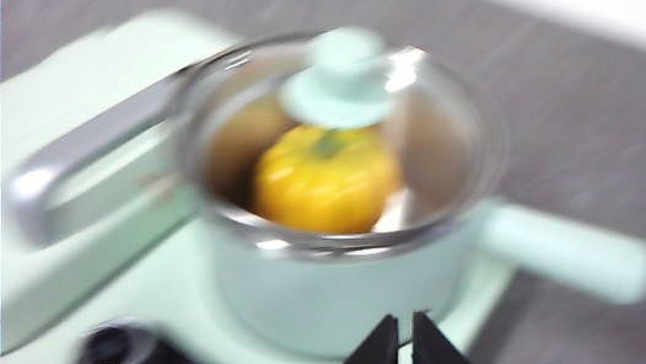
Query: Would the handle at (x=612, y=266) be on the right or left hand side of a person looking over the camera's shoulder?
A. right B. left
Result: A. right
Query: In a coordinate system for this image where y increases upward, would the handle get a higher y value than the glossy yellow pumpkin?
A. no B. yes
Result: A. no
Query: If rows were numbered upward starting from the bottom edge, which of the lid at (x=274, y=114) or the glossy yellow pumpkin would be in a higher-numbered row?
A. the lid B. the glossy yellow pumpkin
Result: A. the lid
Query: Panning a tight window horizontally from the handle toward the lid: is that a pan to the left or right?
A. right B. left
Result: B. left
